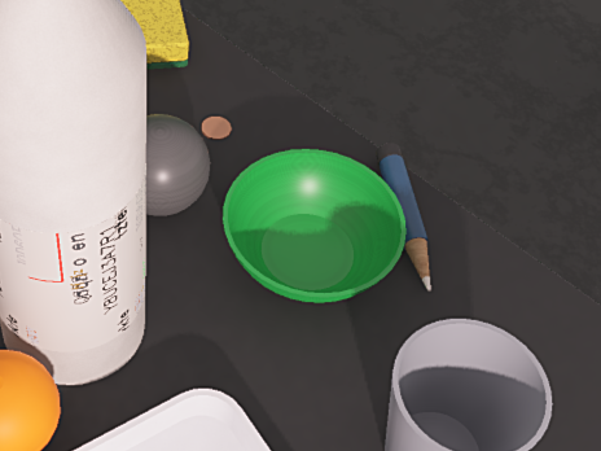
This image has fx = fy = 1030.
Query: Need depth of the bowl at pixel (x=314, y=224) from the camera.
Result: approx. 69.7 centimeters
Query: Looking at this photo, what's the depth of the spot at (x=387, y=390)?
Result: approx. 63.3 centimeters
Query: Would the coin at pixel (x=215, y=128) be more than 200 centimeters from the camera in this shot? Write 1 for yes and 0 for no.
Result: 0
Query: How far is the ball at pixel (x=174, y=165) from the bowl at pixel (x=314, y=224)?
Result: approx. 11.0 centimeters
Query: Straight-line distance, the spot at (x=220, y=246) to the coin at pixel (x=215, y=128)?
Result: approx. 10.2 centimeters
